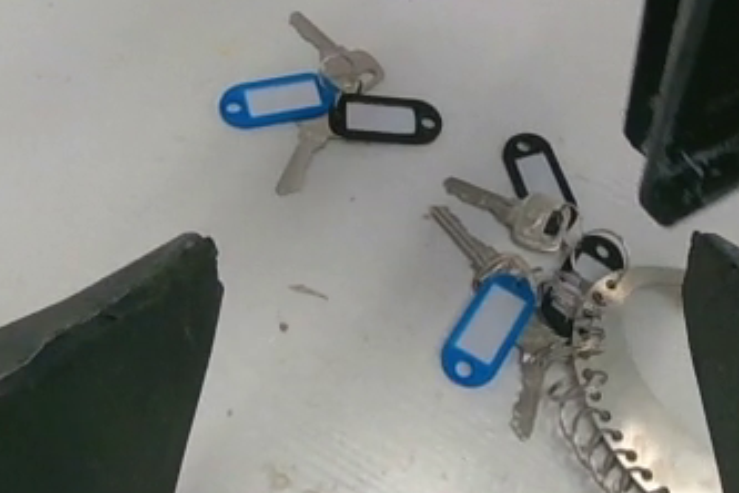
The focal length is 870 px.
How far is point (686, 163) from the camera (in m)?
0.212
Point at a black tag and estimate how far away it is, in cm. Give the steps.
Pixel: (360, 118)
Edge pixels: (329, 115), (439, 126)
Apparent size = √((439 − 329)² + (126 − 115)²) = 111 px
Real size ≈ 4.8 cm
Distance = focal length × real size / apparent size = 870 × 4.8 / 111 = 37.6 cm
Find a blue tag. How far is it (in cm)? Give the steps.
Pixel: (500, 312)
Edge pixels: (457, 383), (518, 278)
Apparent size = √((518 − 457)² + (383 − 278)²) = 121 px
Real size ≈ 4.8 cm
Distance = focal length × real size / apparent size = 870 × 4.8 / 121 = 34.5 cm
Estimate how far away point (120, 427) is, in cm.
10.4
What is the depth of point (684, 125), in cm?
20.6
